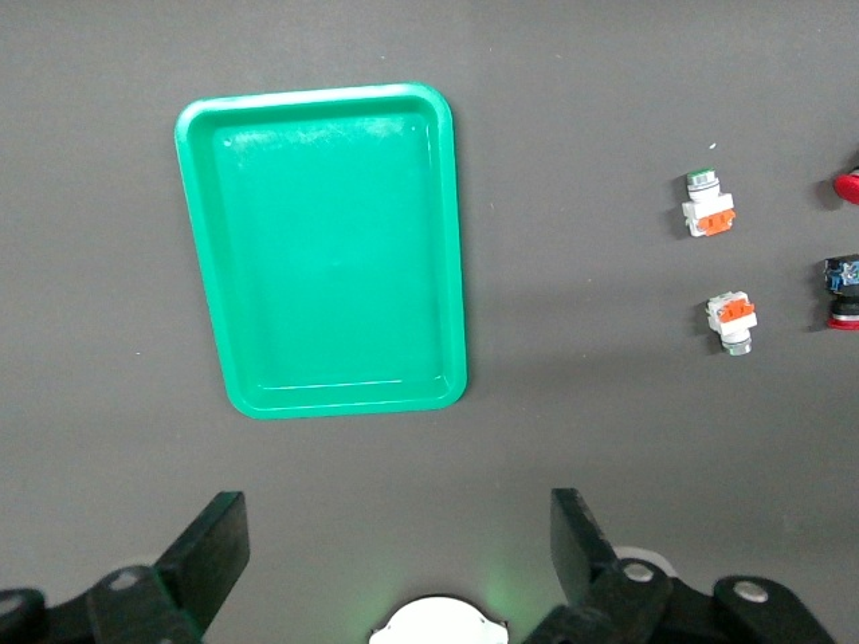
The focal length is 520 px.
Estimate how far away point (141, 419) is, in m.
0.613
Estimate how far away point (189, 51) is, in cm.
49.3
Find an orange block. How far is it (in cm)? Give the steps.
Location: (720, 222)
Opposite edges: (701, 228), (734, 217)
Size in the image = sqrt((734 - 701)^2 + (228 - 217)^2) = 35 px
Physical size: about 3.4 cm
Distance = focal length * physical size / size in the image = 520 * 3.4 / 35 = 50.5 cm
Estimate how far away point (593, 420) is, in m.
0.610
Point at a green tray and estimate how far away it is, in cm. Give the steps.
Location: (320, 191)
Opposite edges: (311, 92), (335, 414)
Size in the image = sqrt((335 - 311)^2 + (414 - 92)^2) = 323 px
Physical size: about 33.1 cm
Distance = focal length * physical size / size in the image = 520 * 33.1 / 323 = 53.3 cm
